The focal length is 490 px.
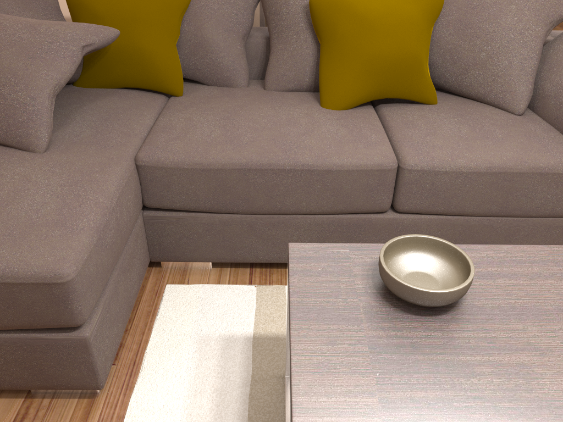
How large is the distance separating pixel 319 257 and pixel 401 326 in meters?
0.30

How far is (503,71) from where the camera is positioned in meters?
2.11

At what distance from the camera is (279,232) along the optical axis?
1.99m

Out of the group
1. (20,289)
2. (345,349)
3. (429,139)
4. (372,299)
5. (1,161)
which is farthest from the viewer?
(429,139)

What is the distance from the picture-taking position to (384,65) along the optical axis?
2.13m

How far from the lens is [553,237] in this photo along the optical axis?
200 cm

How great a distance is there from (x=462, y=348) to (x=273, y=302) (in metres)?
1.00

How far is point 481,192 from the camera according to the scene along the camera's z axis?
187 cm

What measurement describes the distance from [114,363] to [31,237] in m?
0.57

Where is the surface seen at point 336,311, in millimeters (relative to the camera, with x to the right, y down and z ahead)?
(127, 233, 1124)

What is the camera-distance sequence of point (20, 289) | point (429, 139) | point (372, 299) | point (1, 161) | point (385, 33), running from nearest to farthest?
1. point (372, 299)
2. point (20, 289)
3. point (1, 161)
4. point (429, 139)
5. point (385, 33)

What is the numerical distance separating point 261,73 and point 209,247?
1.10 metres

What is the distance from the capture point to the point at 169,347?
1747mm

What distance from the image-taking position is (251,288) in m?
2.02

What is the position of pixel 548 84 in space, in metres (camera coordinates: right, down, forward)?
(1.12, -0.53, 2.04)

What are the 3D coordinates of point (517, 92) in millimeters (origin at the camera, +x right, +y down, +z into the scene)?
(1013, -509, 2096)

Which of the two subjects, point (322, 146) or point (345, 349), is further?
point (322, 146)

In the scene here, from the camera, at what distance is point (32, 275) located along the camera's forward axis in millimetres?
1281

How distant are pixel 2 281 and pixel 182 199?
740 mm

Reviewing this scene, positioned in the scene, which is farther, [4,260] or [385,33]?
[385,33]

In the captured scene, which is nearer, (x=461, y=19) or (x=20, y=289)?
(x=20, y=289)

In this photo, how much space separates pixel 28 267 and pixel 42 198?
0.30 meters

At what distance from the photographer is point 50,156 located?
1.73m
